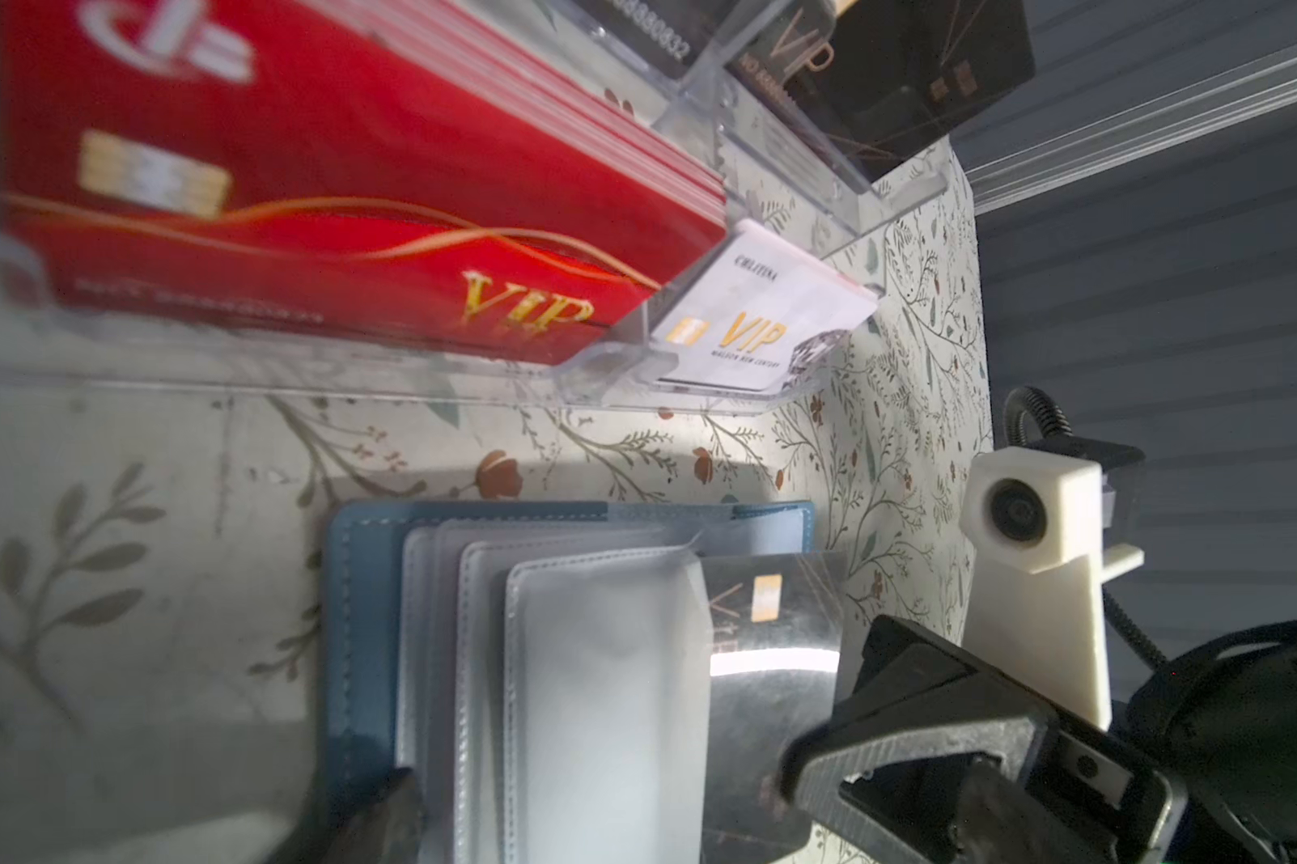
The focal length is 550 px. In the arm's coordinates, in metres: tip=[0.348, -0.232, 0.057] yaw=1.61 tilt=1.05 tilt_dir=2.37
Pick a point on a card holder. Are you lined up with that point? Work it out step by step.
Card holder: at (608, 632)
Spot straight below the gripper: (579, 771)
Offset right in the image ≈ 0.003 m
Offset up in the image ≈ 0.026 m
Image right, in the arm's axes = (cos(yaw), sin(yaw)) = (cos(1.61), sin(1.61)) = (-0.039, 0.999)
Image up, in the arm's axes = (-sin(yaw), cos(yaw)) = (-0.999, -0.039)
Move = offset right × image right + offset up × image up = 0.003 × (-0.039, 0.999) + 0.026 × (-0.999, -0.039) = (-0.026, 0.002) m
New position = tip + move = (0.348, -0.232) + (-0.026, 0.002) = (0.322, -0.230) m
Distance to move = √((-0.026)² + 0.002²) = 0.026 m
Lined up (within 0.02 m)? 0.026 ≥ 0.02, so no
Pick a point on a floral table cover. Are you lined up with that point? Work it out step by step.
Floral table cover: at (117, 520)
Spot straight below the gripper: (579, 771)
Offset right in the image ≈ -0.069 m
Offset up in the image ≈ 0.043 m
Image right, in the arm's axes = (cos(yaw), sin(yaw)) = (cos(1.61), sin(1.61)) = (-0.039, 0.999)
Image up, in the arm's axes = (-sin(yaw), cos(yaw)) = (-0.999, -0.039)
Move = offset right × image right + offset up × image up = -0.069 × (-0.039, 0.999) + 0.043 × (-0.999, -0.039) = (-0.040, -0.071) m
New position = tip + move = (0.348, -0.232) + (-0.040, -0.071) = (0.308, -0.303) m
Distance to move = √((-0.040)² + (-0.071)²) = 0.081 m
Lined up (within 0.02 m)? 0.081 ≥ 0.02, so no
